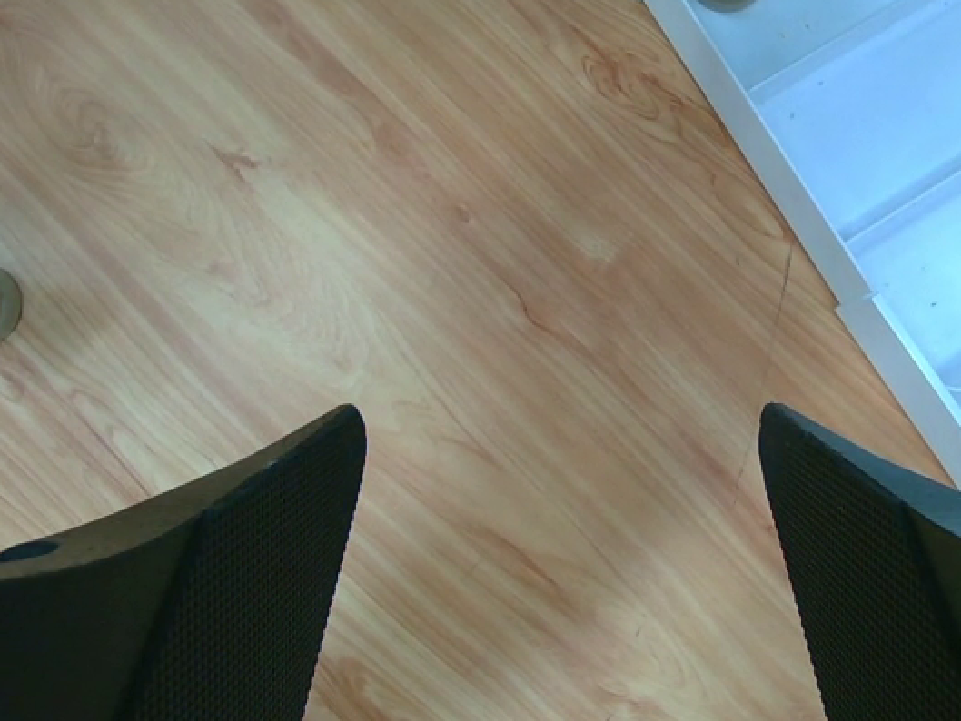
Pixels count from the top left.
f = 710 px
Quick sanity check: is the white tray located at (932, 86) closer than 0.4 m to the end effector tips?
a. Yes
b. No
a. Yes
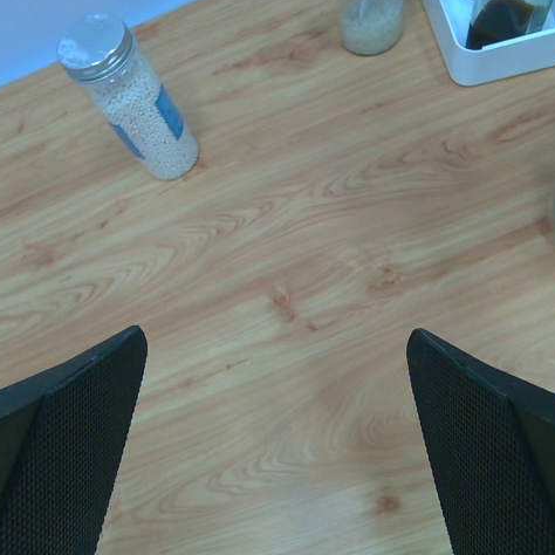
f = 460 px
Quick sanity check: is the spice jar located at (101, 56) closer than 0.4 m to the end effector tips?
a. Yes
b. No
a. Yes
